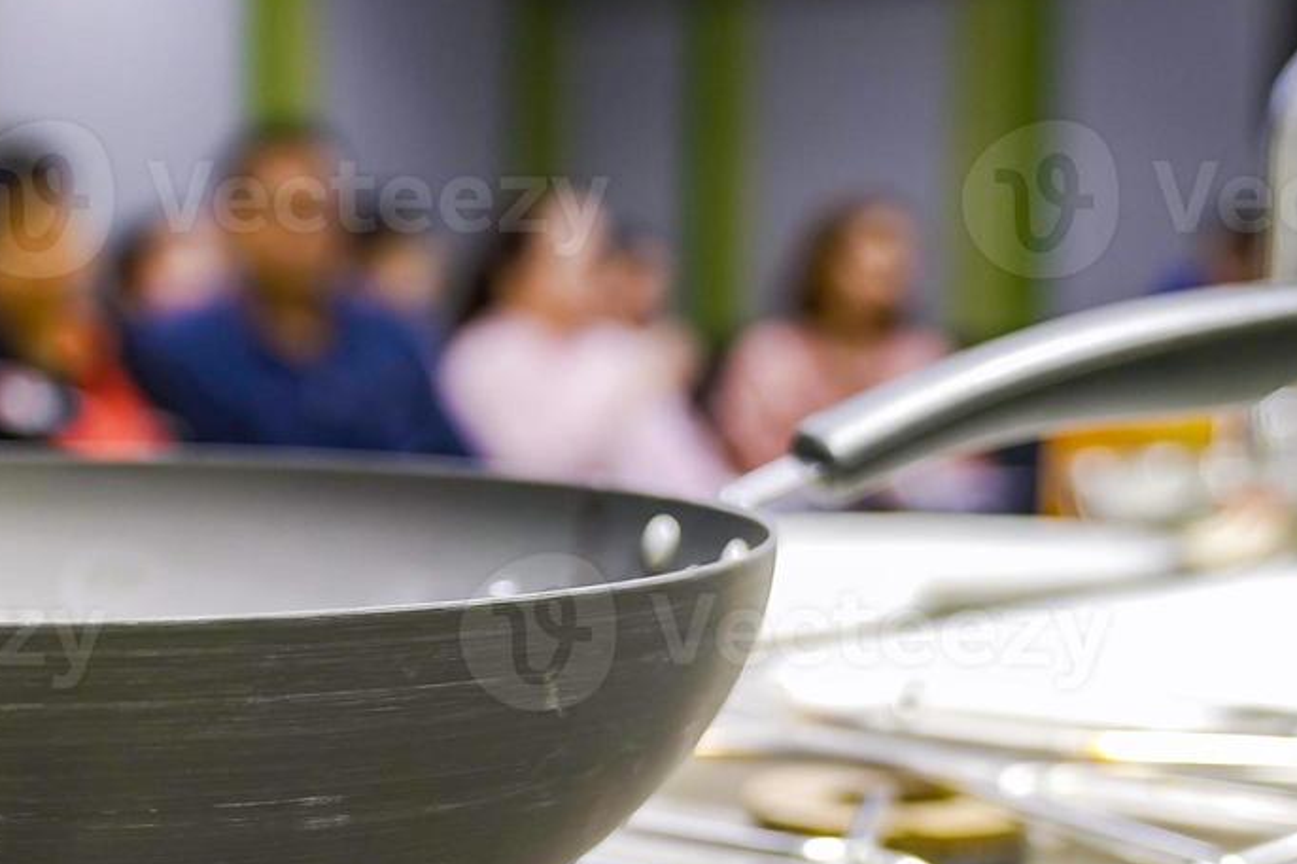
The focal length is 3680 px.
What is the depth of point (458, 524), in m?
0.868
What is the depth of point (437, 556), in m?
0.874
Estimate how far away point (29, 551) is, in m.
0.915
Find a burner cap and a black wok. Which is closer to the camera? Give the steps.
Burner cap: pixel (904, 823), depth ≈ 96.4 cm
Black wok: pixel (8, 670), depth ≈ 62.6 cm
Depths: 62.6 < 96.4
Closer: black wok
